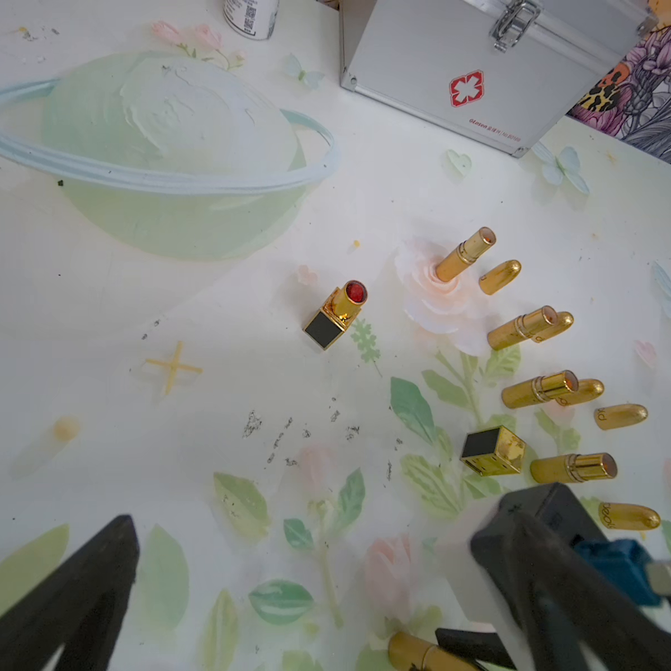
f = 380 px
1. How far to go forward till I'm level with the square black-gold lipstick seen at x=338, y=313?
about 16.4 centimetres
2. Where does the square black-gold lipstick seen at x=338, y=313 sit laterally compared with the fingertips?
right: 0.8 centimetres
